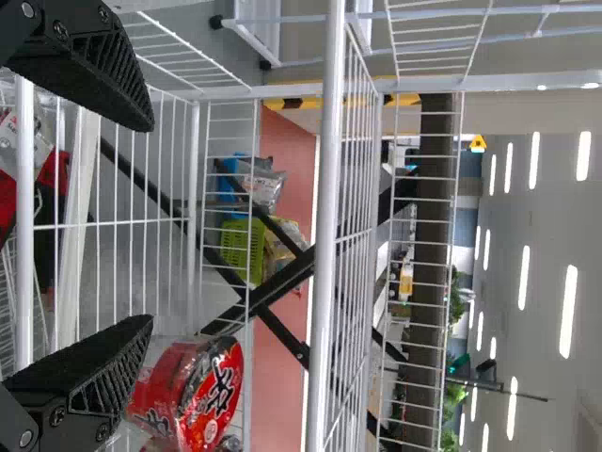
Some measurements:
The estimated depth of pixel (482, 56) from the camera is 132 cm.
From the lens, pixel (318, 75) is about 155 cm away.
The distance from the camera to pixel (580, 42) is 122 cm.
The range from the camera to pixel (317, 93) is 48 cm.
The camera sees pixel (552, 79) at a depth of 41 cm.
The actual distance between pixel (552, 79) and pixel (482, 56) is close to 108 cm.
